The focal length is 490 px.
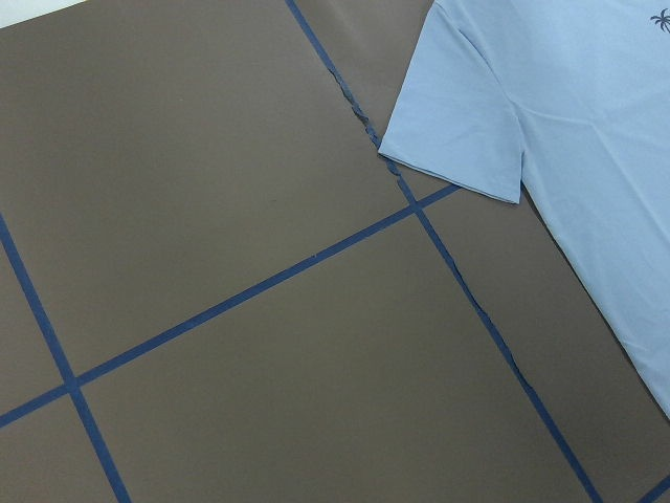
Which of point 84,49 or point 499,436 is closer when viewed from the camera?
point 499,436

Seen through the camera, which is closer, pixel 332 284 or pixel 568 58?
pixel 332 284

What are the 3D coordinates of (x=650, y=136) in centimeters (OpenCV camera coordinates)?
(41.8, -15.6, 64.4)

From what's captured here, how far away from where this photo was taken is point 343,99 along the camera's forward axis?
58.8 centimetres

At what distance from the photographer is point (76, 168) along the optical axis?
0.52 m

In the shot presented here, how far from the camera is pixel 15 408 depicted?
1.468 ft

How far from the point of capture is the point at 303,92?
58.2 centimetres

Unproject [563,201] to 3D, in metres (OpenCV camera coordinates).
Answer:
(0.279, -0.064, 0.596)

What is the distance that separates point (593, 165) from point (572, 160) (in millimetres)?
29

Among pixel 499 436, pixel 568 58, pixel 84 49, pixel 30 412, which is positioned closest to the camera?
pixel 30 412

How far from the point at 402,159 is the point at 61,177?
37.5 centimetres

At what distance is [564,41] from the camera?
66.4 centimetres

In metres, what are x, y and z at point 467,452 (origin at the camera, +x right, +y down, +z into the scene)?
(0.135, 0.203, 0.499)

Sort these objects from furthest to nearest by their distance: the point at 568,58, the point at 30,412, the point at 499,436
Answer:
the point at 568,58
the point at 499,436
the point at 30,412

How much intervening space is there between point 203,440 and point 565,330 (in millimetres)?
407

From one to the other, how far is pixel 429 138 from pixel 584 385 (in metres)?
0.33

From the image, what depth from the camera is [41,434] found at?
44.5 cm

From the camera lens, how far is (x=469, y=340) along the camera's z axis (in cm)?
53.2

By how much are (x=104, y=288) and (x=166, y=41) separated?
299 millimetres

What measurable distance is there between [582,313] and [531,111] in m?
0.26

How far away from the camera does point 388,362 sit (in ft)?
1.68

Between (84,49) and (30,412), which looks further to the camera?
(84,49)

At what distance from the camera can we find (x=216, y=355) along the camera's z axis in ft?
1.60
